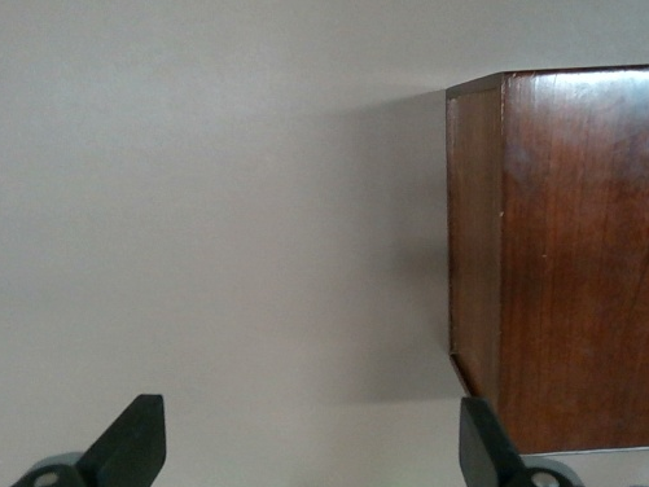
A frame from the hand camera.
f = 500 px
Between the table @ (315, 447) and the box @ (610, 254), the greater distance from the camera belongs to the table.
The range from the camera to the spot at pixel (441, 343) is 66.3 centimeters.
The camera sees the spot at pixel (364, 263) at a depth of 64.1 centimeters.
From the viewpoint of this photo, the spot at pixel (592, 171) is 40.0 centimeters away.
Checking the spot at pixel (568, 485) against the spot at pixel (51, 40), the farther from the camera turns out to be the spot at pixel (51, 40).
